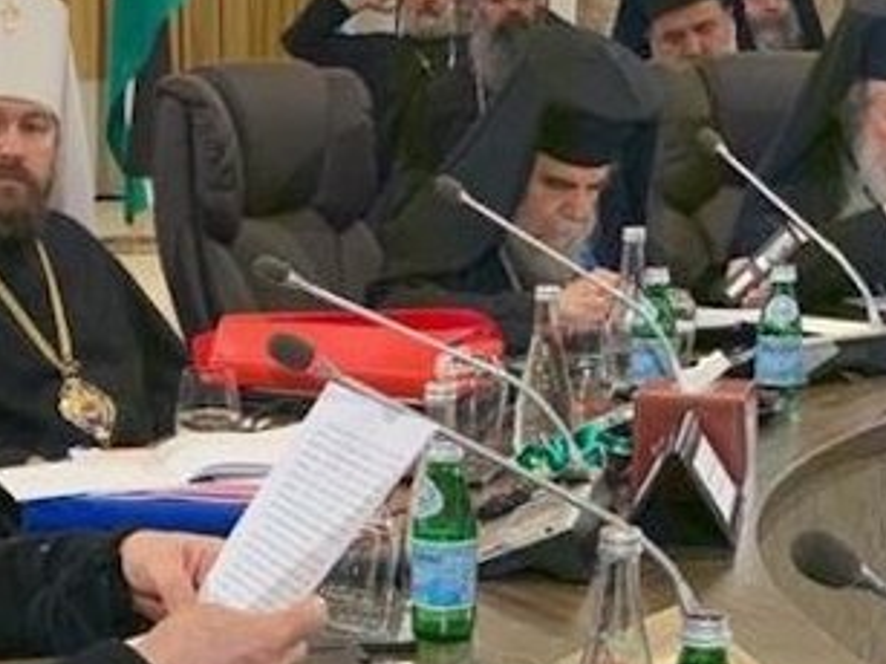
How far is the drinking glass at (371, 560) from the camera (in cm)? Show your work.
Endpoints: (394, 492), (396, 648)
Actual span ≈ 15.0 cm
Span in the image = sqrt((396 - 394)^2 + (648 - 492)^2) = 156 px
Focal length ≈ 2160 px
Distance from the camera = focal length * actual span / span in the image = 2160 * 15.0 / 156 = 207.7 cm
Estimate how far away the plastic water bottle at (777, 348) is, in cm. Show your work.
Endpoints: (780, 265), (780, 411)
Actual span ≈ 20.9 cm
Span in the image = 411 - 265 = 146 px
Distance from the camera = focal length * actual span / span in the image = 2160 * 20.9 / 146 = 309.2 cm
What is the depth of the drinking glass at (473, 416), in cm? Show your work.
Endpoints: (433, 371), (496, 473)
Actual span ≈ 14.3 cm
Span in the image = sqrt((496 - 433)^2 + (473 - 371)^2) = 120 px
Distance from the camera = focal length * actual span / span in the image = 2160 * 14.3 / 120 = 257.4 cm
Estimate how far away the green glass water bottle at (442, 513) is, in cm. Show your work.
Endpoints: (442, 380), (442, 645)
Actual span ≈ 24.2 cm
Span in the image = 645 - 380 = 265 px
Distance from the camera = focal length * actual span / span in the image = 2160 * 24.2 / 265 = 197.3 cm
